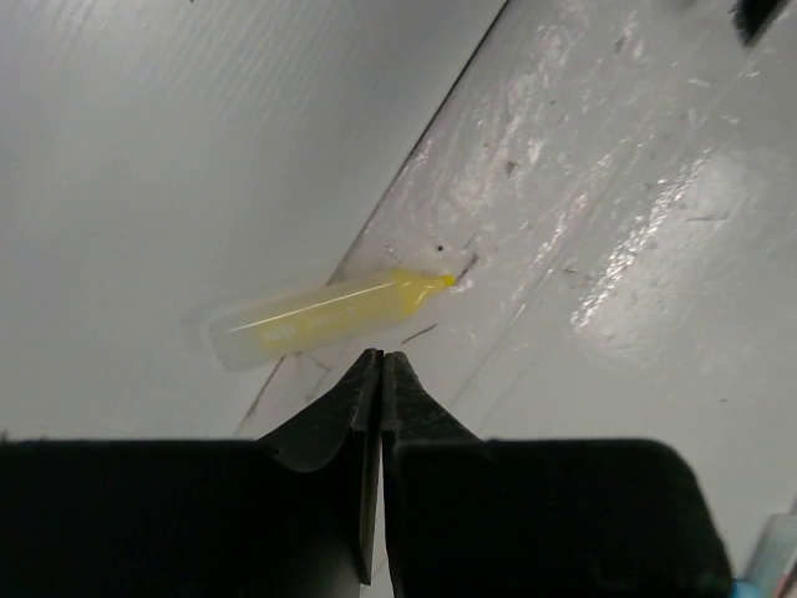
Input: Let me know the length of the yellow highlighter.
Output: 10.8 cm.
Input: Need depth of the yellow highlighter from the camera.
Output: 21.2 cm.
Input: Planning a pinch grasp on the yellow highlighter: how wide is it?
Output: 2.4 cm.
